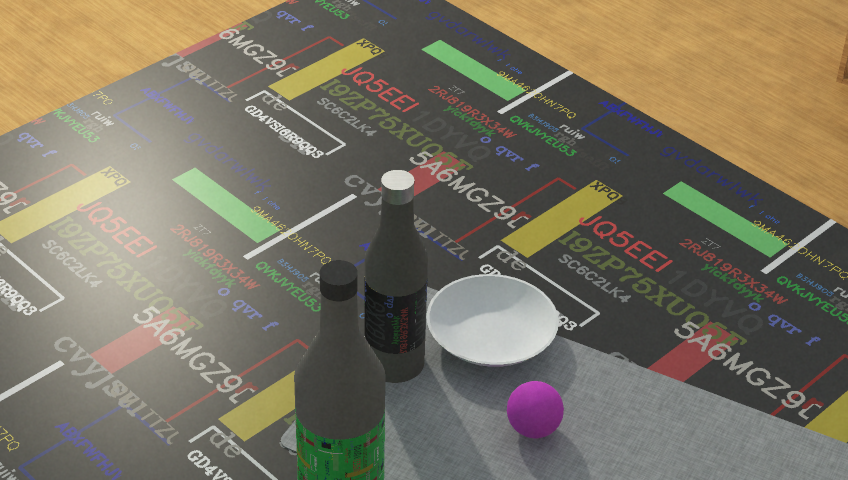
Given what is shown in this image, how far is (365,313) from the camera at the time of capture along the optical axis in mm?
1598

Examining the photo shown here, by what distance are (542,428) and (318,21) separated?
777 millimetres

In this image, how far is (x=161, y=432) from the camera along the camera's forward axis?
1.57 meters

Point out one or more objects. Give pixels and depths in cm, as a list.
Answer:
- ball (535, 409): 154.1 cm

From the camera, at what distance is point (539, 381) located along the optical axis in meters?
1.57

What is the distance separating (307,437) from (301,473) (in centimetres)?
5.6

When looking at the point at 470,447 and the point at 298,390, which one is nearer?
the point at 298,390

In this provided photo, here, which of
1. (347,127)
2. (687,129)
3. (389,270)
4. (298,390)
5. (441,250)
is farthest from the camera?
(687,129)

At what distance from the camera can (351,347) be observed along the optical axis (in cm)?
133.3

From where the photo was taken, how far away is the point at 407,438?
1.57 meters

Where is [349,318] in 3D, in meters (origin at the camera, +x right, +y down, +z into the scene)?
(-0.059, 0.062, 1.315)

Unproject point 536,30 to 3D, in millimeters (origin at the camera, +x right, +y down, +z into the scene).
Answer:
(225, -419, 3303)

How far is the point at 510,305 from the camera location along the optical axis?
5.598 feet

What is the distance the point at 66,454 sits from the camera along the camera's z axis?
5.079 feet

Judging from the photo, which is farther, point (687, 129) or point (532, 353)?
point (687, 129)

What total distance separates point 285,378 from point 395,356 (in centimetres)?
11.5

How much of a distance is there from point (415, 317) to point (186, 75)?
59.4cm

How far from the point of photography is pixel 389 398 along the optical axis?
1612mm
